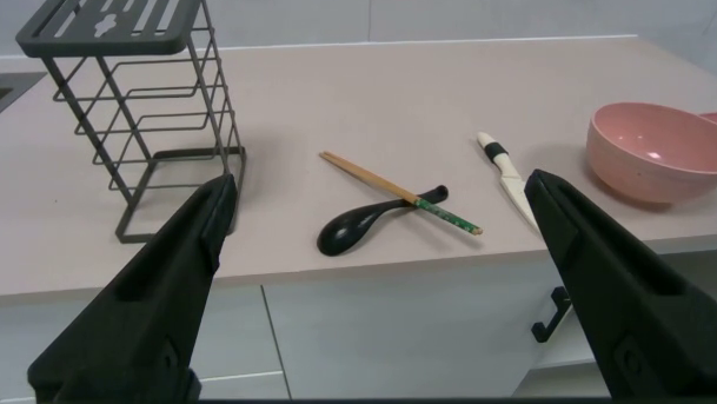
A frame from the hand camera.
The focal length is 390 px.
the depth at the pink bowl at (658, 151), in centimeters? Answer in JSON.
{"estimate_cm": 47.6}

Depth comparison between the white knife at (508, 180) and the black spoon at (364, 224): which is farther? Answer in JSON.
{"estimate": "white knife"}

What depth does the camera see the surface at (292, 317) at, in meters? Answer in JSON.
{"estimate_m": 0.421}

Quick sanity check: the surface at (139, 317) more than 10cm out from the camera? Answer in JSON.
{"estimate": false}

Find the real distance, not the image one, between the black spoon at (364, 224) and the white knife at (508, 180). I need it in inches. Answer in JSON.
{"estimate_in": 7.5}

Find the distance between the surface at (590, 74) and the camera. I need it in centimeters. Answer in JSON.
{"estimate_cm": 71.5}

